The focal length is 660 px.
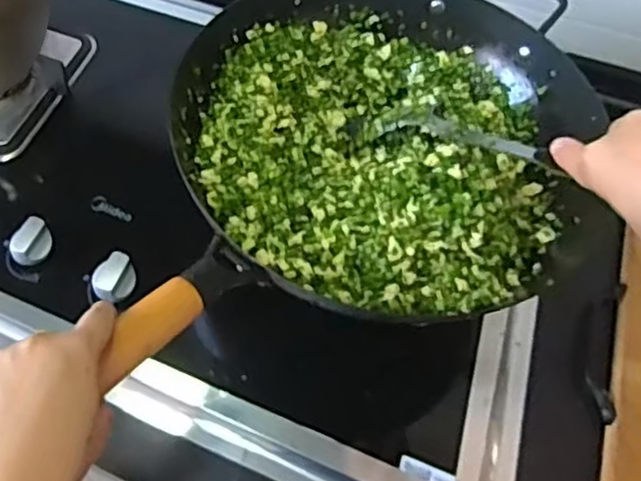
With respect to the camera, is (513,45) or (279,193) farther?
(513,45)

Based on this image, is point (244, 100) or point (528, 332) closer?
point (244, 100)

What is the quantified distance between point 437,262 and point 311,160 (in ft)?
0.483

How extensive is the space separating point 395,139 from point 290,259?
15.2cm

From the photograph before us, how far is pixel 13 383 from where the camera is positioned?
307 mm

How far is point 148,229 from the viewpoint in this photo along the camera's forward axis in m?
0.929

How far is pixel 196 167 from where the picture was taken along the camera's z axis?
53.9cm

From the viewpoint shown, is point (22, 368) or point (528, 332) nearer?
point (22, 368)

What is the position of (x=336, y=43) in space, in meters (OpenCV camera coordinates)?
(0.013, -0.193, 0.642)

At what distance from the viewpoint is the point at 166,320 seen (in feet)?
1.314

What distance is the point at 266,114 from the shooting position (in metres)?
0.573

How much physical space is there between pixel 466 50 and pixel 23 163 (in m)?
0.574

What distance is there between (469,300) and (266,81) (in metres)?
0.250

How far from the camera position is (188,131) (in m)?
0.539

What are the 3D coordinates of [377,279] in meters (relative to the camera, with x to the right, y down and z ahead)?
(0.037, 0.026, 0.511)

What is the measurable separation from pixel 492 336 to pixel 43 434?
430mm

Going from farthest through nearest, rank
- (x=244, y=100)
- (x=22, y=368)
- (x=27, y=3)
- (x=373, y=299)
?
(x=27, y=3), (x=244, y=100), (x=373, y=299), (x=22, y=368)

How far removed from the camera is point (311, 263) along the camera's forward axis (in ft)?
1.698

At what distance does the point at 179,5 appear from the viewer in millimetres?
824

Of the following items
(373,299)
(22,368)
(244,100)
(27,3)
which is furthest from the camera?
(27,3)

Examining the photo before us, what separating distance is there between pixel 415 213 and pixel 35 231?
1.089 ft

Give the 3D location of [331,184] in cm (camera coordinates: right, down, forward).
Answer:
(0.6, -4.9, 56.5)

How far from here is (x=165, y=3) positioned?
823 millimetres
